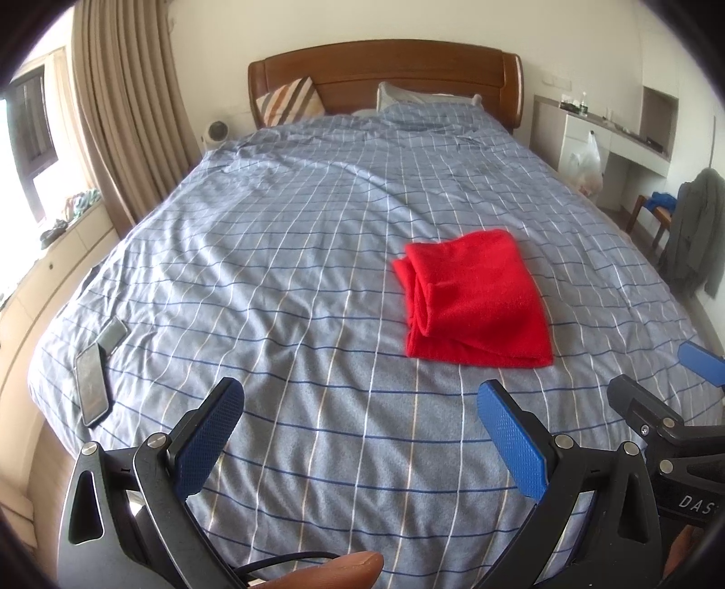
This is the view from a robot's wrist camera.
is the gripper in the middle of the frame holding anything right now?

No, its jaws are open with nothing between them.

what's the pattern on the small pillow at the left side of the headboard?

It has diagonal stripes in brown, orange and white tones.

For this image, determine the depth of the wooden headboard near (385,64).

125.8 cm

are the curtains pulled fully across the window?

No, the window is uncovered.

In this picture, how far from the camera is the red garment near (474,299)?

31.3 cm

For this image, is the camera closer to point (221,476) or not, when compared with the blue checked bedspread near (272,254)?

yep

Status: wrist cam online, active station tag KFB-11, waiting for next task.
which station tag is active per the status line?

KFB-11

